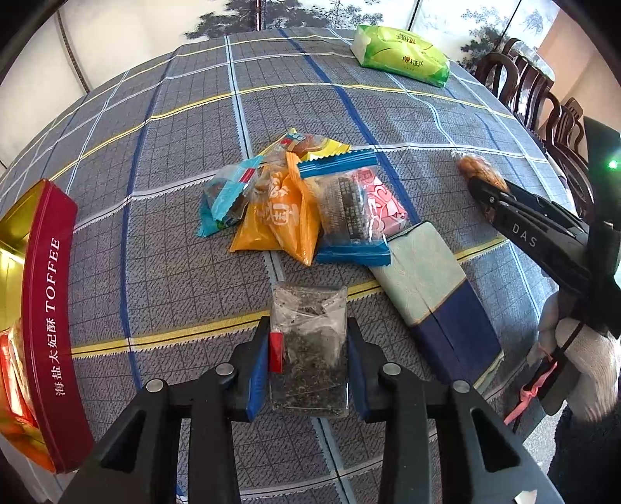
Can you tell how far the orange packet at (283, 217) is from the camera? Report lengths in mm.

It's about 112mm away.

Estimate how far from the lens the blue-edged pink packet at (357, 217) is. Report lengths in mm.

Somewhere near 111mm.

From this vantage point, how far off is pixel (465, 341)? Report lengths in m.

Estimated at 0.116m.

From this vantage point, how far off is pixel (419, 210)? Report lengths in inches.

Pixel (419, 210) sits about 6.3in away.

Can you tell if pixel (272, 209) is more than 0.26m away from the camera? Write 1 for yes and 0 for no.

0

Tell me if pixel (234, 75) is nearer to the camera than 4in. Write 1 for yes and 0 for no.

0

